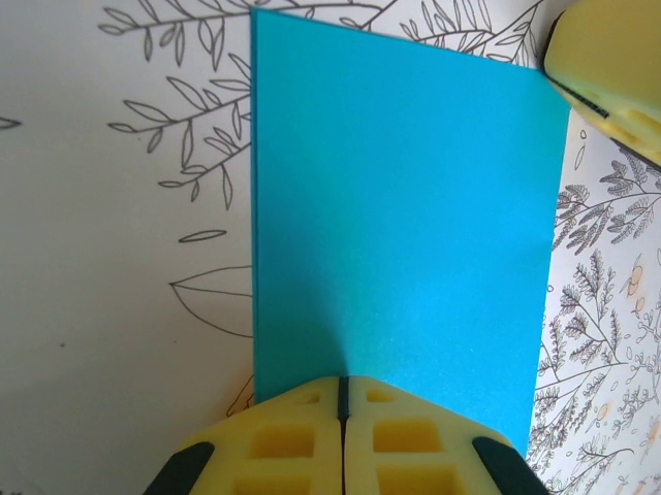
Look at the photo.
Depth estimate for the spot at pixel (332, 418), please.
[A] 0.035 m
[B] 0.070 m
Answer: [B]
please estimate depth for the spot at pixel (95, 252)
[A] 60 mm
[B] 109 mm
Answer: [A]
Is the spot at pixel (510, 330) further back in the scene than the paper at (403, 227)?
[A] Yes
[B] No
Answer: [A]
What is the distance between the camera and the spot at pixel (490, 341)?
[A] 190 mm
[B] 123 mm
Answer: [B]
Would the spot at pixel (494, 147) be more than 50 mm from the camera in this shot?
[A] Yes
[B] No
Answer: [A]
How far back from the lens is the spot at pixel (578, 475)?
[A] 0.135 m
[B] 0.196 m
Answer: [B]
